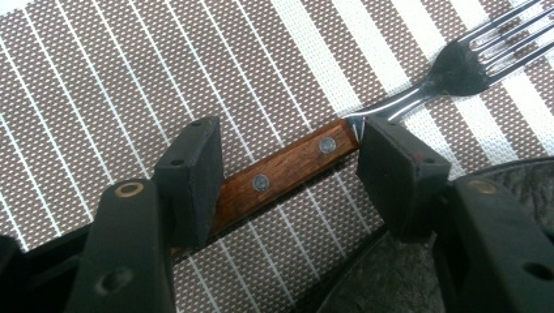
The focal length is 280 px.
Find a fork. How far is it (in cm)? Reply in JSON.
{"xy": [468, 68], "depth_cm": 12.9}
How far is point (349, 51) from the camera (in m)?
0.131
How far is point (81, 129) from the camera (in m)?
0.125
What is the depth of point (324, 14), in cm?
13.3
